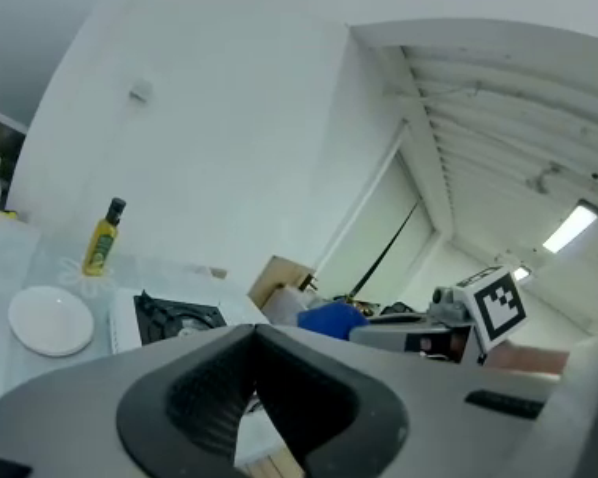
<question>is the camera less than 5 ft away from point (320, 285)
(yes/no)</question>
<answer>No.</answer>
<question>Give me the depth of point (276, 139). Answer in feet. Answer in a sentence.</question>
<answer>I'd say 4.5 ft.</answer>
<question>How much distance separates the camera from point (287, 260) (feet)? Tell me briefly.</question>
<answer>Roughly 6.6 ft from the viewpoint.</answer>
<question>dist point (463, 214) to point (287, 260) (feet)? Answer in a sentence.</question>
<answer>My estimate is 12.2 ft.</answer>
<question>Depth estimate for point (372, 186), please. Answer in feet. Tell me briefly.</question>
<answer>Looks like 7.4 ft.</answer>
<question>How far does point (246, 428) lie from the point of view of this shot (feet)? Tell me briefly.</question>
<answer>About 1.3 ft.</answer>
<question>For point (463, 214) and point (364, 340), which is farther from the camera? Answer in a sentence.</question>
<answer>Point (463, 214) is more distant.</answer>
